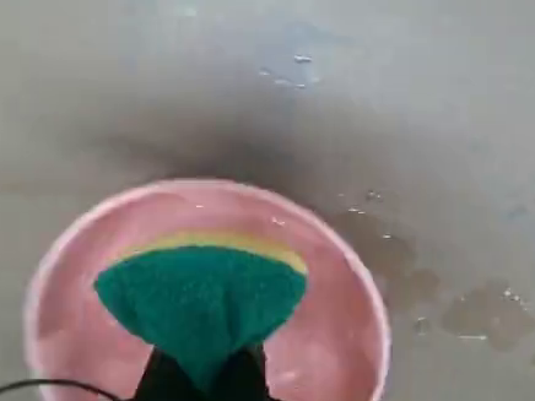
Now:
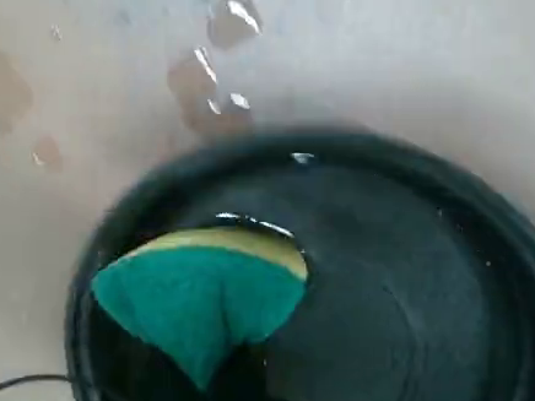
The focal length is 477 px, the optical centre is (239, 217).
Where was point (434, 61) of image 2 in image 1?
out of view
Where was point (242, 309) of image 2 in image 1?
moved
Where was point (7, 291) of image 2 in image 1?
out of view
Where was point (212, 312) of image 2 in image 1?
moved
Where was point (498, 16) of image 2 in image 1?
out of view
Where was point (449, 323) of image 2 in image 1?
out of view
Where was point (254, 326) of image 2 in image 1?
moved
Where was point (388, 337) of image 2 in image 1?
out of view
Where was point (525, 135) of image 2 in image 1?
out of view
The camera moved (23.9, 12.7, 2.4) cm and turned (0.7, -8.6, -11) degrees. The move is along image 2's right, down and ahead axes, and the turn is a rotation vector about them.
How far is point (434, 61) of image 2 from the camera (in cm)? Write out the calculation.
Same point in image 1: out of view, so can't triangulate
Depth ≈ 14.1 cm
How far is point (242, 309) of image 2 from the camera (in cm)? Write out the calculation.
Same point in image 1: it moved, so can't triangulate
Depth ≈ 13.6 cm
